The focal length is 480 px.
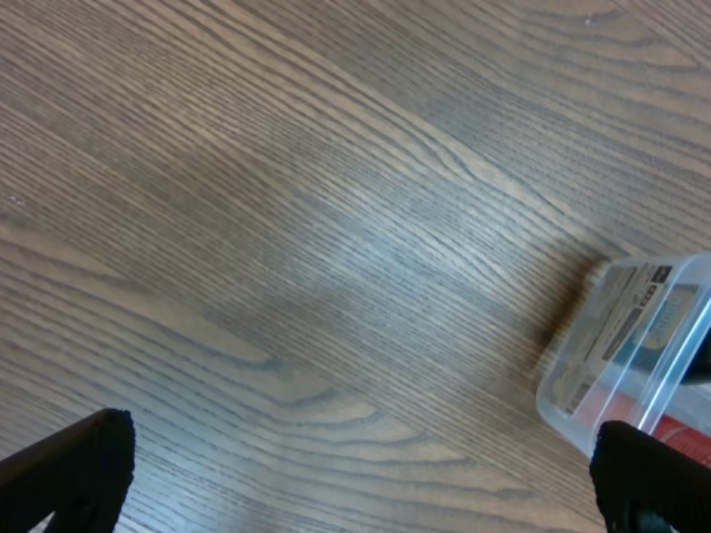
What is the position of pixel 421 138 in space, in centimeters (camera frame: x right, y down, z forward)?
(3.8, -7.4, 27.8)

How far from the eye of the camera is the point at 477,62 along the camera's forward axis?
279 mm

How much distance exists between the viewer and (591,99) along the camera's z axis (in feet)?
0.946

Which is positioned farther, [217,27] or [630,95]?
[630,95]

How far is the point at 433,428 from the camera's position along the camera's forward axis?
0.942 feet

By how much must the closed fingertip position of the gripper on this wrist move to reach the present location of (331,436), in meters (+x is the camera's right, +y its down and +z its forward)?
(-0.014, 0.065, 0.186)

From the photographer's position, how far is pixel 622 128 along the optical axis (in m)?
0.291

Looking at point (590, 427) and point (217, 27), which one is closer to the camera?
point (590, 427)

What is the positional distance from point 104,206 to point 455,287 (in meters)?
0.202

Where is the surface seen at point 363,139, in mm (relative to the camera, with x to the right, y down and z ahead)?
(5, -72, 275)

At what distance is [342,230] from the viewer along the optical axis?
27.6 cm

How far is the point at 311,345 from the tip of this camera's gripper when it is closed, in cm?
18.4

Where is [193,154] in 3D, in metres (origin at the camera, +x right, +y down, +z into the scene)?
(-0.089, -0.061, 0.265)

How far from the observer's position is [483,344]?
0.288m

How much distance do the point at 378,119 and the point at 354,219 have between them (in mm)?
59

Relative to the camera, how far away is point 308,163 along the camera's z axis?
0.272 metres

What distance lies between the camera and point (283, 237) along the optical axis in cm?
27.2

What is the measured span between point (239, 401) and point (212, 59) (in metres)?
0.191

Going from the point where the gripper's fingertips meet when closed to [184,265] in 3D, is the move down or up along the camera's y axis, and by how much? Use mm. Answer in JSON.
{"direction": "up", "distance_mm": 34}

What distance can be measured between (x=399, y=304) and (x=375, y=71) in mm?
134

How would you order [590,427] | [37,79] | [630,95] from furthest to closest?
[630,95] → [37,79] → [590,427]

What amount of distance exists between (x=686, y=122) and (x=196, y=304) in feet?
1.041

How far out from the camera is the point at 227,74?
265mm

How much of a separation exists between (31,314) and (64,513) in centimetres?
22.2

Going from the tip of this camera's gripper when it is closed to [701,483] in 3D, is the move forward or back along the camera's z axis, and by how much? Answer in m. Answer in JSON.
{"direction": "back", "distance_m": 0.028}

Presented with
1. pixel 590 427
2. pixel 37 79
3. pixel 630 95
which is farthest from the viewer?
pixel 630 95

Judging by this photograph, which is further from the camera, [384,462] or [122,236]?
[384,462]
